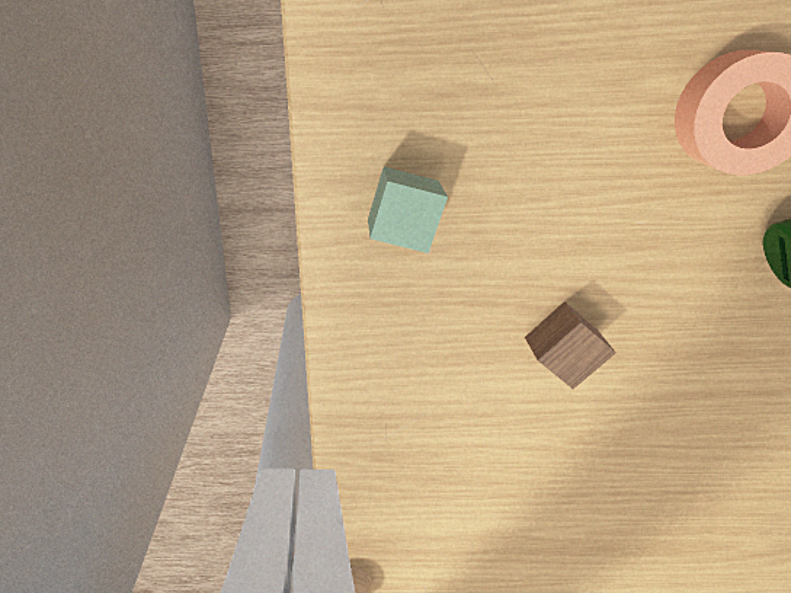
> How far does the cube @ (406, 210) sit from the gripper fingertips? Say it as you would aloud.
two hundred eighteen millimetres
> How should the TCP move, along its own three axes, to reach the roll of tape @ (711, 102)? Say it as you would aloud.
right: one hundred eighty-seven millimetres; up: thirty-nine millimetres; forward: two hundred twenty-one millimetres
> vertical gripper-frame offset to point (608, 589)? Say it as you would aloud.
down: three hundred three millimetres
> What's the horizontal offset of the block @ (569, 345) from the tool tip in this view? Say it as you would aloud.
right: one hundred thirty-five millimetres
> How far does the TCP still need to travel forward to reach the level of the block @ (569, 345)? Say it as you would aloud.
two hundred nineteen millimetres
